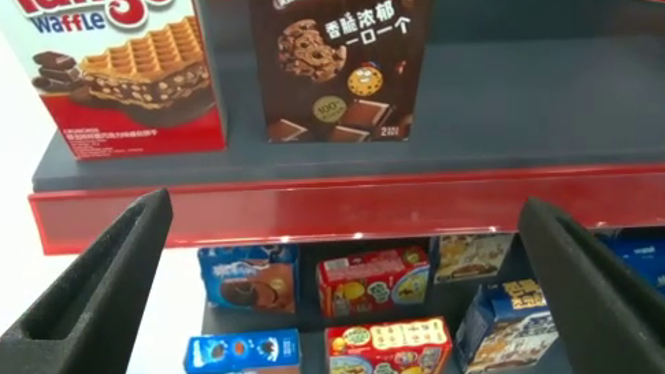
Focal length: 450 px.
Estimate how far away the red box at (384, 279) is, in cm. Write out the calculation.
True span ≈ 15.5 cm
Edges: (319, 290), (427, 272)
Span in the image = √((427 - 319)² + (290 - 272)²) = 109 px
Depth = focal length · true span / span in the image = 450 · 15.5 / 109 = 64.0 cm
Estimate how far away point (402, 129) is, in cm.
28.2
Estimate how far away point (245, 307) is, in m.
0.689
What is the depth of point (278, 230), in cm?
28.8
